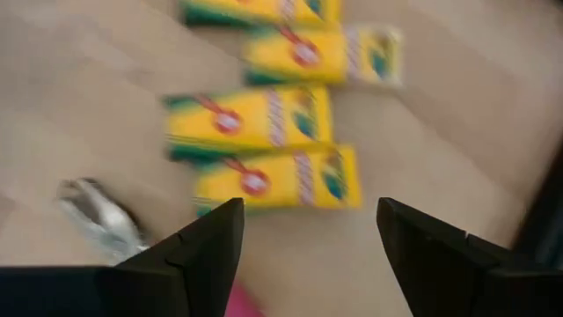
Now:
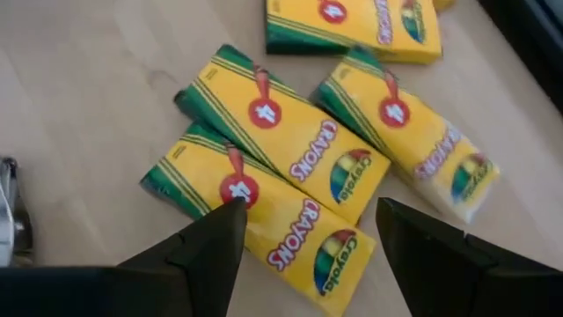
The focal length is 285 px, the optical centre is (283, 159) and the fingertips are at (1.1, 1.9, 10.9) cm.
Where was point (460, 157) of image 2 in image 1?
[367, 49]
